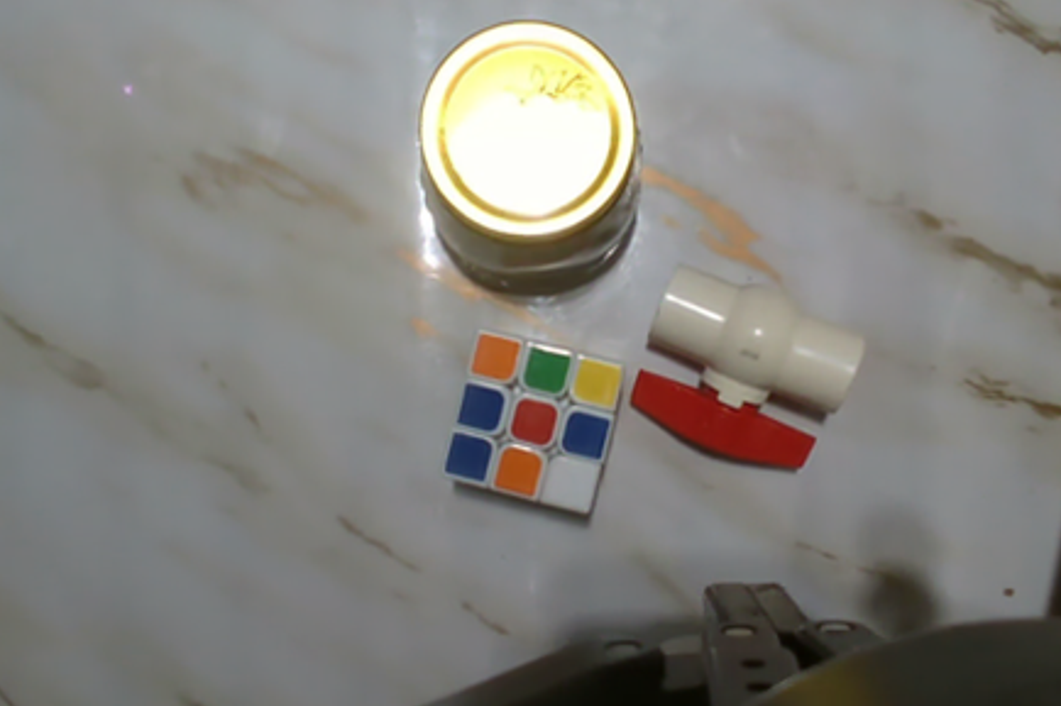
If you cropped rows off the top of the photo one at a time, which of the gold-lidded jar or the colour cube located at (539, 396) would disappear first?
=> the gold-lidded jar
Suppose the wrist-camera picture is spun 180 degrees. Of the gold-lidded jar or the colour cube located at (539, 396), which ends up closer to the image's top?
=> the colour cube
